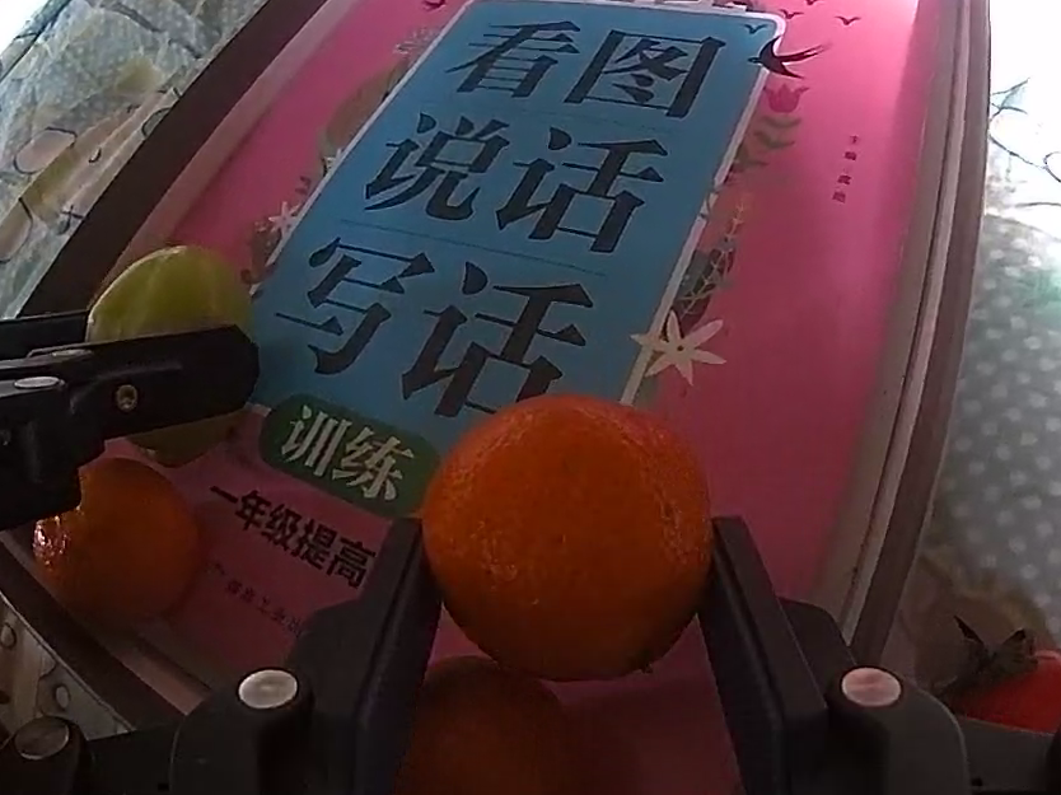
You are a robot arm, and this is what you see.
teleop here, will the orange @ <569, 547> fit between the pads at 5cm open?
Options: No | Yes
Yes
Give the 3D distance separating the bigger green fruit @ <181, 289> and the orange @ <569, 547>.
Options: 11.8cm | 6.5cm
11.8cm
